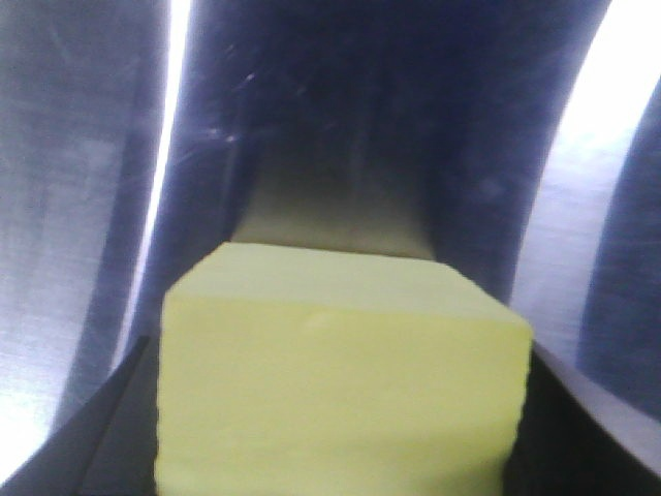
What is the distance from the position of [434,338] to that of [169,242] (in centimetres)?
8.7

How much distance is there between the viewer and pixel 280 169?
0.449 feet

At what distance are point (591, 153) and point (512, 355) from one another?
0.08 meters

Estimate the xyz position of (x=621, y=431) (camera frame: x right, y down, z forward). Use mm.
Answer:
(40, 28, 71)

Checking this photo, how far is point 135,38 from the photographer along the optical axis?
132 mm

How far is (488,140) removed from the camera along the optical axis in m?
0.14

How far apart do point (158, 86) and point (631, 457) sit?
12.6 cm

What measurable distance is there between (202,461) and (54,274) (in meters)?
0.09

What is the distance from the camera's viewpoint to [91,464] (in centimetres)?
6.8

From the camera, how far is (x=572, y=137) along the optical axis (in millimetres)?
137

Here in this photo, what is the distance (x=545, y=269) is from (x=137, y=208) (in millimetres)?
113

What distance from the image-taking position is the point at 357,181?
0.14 meters

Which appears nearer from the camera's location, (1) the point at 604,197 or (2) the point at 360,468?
(2) the point at 360,468

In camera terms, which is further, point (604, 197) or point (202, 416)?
point (604, 197)

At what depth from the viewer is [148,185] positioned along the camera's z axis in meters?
0.14

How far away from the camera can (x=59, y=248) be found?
0.14 meters

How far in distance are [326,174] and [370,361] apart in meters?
0.07

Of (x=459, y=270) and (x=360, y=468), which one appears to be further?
(x=459, y=270)

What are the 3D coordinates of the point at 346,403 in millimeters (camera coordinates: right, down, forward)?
(2, 25, 75)

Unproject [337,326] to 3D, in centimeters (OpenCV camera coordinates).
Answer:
(0.1, 1.4, 7.5)

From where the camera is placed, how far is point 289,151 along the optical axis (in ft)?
0.45
